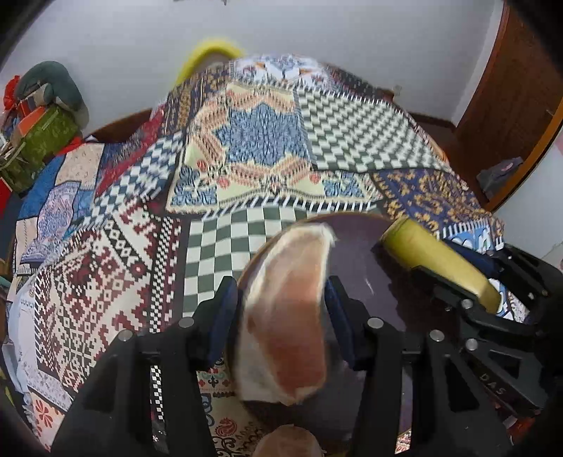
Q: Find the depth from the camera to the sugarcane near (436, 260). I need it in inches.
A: Approximately 4.6 inches.
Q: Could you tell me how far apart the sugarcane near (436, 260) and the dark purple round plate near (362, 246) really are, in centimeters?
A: The distance is about 6.1 centimeters.
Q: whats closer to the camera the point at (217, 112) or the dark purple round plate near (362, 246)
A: Looks like the dark purple round plate near (362, 246).
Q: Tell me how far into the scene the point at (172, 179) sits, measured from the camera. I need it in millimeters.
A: It's about 206 millimeters away.
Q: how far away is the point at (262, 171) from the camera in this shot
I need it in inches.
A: 9.1 inches, roughly.
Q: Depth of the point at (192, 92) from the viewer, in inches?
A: The depth is 13.0 inches.
